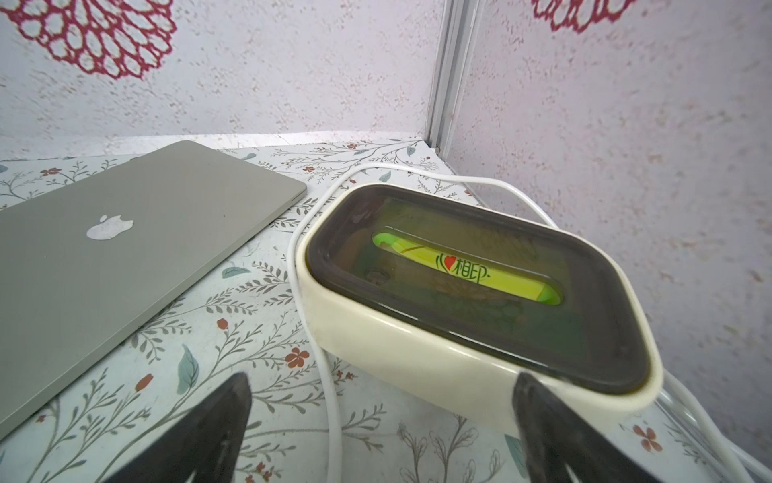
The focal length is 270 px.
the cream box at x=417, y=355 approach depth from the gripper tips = 4 cm.
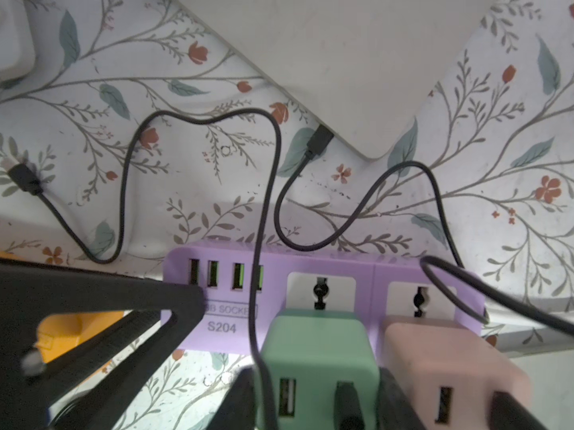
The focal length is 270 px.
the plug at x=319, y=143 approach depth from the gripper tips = 9 cm.
